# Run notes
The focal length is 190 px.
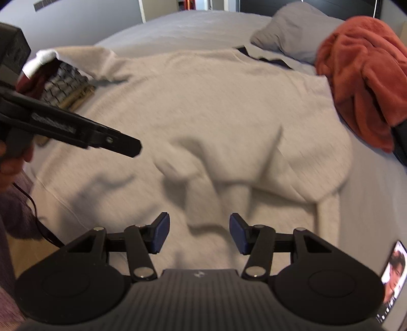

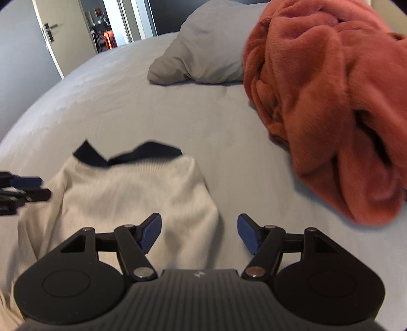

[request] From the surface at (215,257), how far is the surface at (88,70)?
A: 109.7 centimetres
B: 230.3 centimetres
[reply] A: 109.7 centimetres
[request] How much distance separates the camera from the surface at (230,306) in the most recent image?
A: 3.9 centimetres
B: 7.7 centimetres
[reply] A: 3.9 centimetres
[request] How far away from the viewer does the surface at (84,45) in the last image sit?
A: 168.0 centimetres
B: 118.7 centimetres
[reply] A: 168.0 centimetres
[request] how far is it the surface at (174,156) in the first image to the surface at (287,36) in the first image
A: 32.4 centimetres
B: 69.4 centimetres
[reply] B: 69.4 centimetres
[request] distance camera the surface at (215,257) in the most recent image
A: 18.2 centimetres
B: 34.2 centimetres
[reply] A: 18.2 centimetres
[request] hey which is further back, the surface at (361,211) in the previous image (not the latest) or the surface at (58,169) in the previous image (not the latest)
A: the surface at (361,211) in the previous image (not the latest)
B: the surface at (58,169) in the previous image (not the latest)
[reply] B: the surface at (58,169) in the previous image (not the latest)
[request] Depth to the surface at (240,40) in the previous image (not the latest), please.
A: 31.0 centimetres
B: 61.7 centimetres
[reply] B: 61.7 centimetres
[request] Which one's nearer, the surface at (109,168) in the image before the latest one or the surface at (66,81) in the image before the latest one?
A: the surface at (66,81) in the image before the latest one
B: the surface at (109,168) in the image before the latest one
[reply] B: the surface at (109,168) in the image before the latest one
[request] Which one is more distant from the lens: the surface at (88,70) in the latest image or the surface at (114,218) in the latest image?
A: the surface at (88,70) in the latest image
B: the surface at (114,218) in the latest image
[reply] A: the surface at (88,70) in the latest image
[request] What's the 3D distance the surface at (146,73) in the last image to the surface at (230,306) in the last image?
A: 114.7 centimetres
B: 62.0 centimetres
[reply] B: 62.0 centimetres
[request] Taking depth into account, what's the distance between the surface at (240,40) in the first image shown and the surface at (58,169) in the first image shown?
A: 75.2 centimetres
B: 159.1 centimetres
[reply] A: 75.2 centimetres
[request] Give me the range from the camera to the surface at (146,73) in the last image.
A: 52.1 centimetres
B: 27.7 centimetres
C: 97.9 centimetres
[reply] A: 52.1 centimetres
